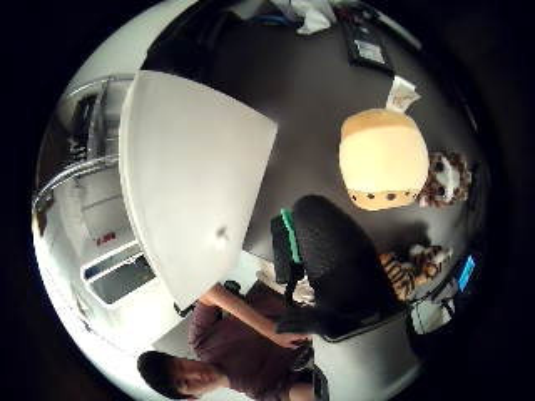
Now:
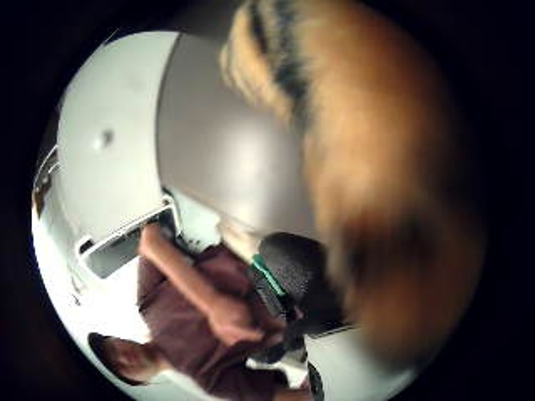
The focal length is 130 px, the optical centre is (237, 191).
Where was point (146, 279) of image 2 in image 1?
[207, 319]
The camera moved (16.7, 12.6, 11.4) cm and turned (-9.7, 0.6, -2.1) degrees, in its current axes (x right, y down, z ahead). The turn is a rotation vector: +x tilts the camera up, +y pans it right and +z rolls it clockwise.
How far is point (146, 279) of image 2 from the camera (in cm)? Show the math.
In image 1: (207, 319)
Lens distortion: too large to triangulate
Depth by eye ≈ 31.8 cm
